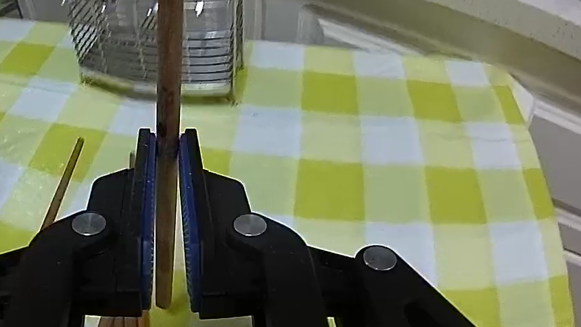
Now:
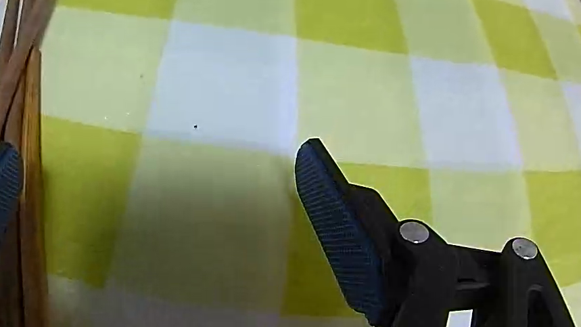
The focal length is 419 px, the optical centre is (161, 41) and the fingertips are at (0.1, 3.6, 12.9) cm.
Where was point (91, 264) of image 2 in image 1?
out of view
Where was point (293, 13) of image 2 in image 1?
[293, 199]
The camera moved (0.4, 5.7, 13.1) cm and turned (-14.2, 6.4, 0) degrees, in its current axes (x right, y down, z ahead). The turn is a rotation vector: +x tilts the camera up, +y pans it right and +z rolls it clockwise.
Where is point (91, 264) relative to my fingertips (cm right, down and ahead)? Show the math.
In image 1: out of view, so can't triangulate
Depth: about 11.8 cm
Right of the camera: about -2.2 cm
Down from the camera: about 7.0 cm
Offset = (right, down, depth) - fingertips = (-2.2, 7.0, 11.8) - (0.1, 3.6, 12.9) = (-2.3, 3.4, -1.1) cm
Between the fingers? no
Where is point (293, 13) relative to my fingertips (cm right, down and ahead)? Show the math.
In image 1: (293, 199)
Lens distortion: too large to triangulate
Depth: about 18.8 cm
Right of the camera: about 6.1 cm
Down from the camera: about -1.3 cm
Offset = (right, down, depth) - fingertips = (6.1, -1.3, 18.8) - (0.1, 3.6, 12.9) = (6.0, -4.9, 5.9) cm
Between the fingers? no
